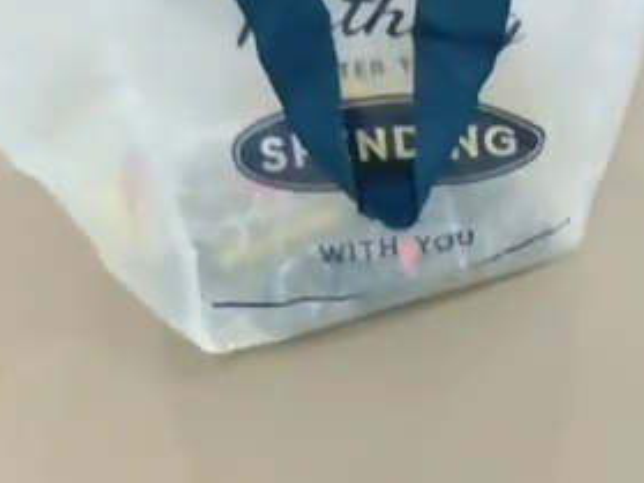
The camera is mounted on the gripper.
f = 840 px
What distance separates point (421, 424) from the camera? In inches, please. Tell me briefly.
19.0 inches.

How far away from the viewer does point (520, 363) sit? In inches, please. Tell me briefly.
About 19.2 inches from the camera.

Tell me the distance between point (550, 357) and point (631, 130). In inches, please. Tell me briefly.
Approximately 6.6 inches.

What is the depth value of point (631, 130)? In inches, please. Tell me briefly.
21.1 inches.

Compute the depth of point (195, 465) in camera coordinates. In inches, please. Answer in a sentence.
It's roughly 19.5 inches from the lens.

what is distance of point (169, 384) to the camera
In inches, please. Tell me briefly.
20.4 inches, roughly.

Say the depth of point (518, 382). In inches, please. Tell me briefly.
About 19.1 inches from the camera.

